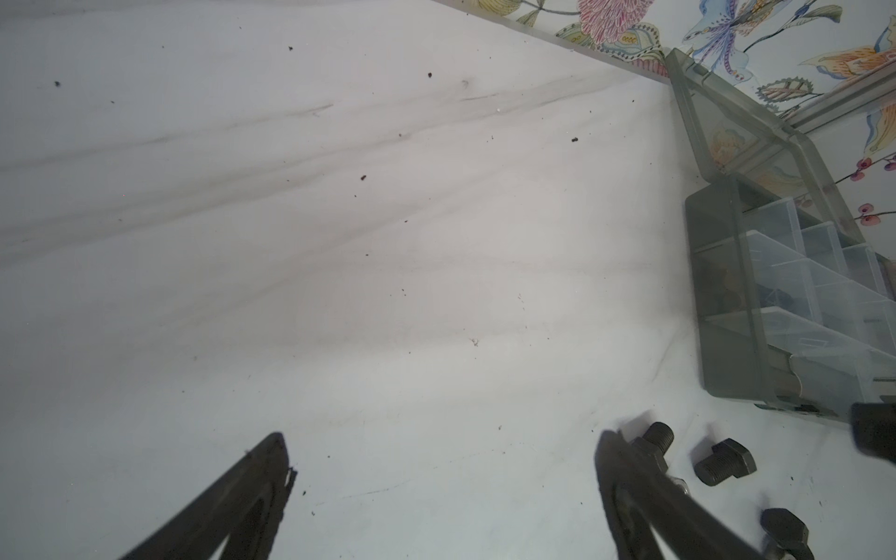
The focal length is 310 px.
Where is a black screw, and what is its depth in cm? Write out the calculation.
Pixel: (729, 461)
Opposite edges: (697, 476), (748, 451)
Apparent size = sqrt((748 - 697)**2 + (476 - 451)**2) = 57 px
Physical size ~ 4.2 cm
Depth = focal length * physical size / apparent size = 310 * 4.2 / 57 = 22.8 cm
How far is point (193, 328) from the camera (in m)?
0.155
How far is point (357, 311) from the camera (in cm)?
18.6
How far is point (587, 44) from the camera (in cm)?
38.0
